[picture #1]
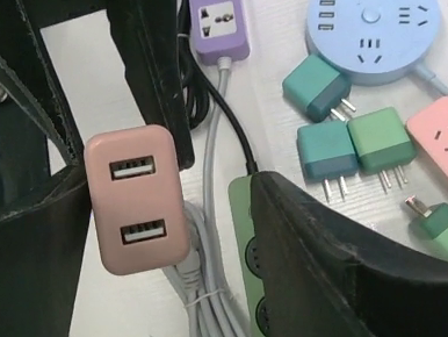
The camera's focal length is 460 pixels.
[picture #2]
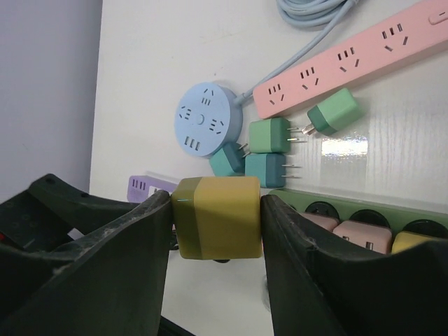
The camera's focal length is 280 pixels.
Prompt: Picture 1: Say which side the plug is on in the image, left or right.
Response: left

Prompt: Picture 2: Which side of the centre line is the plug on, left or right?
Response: right

